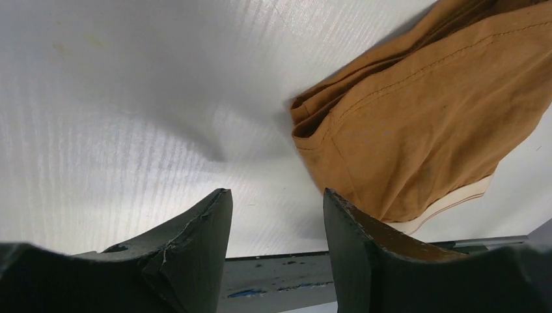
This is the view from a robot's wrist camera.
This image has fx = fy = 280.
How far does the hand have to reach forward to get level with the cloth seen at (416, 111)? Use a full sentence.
The approach depth from the fingertips to the cloth seen at (416, 111) is about 0.054 metres.
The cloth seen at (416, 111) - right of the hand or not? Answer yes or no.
Yes
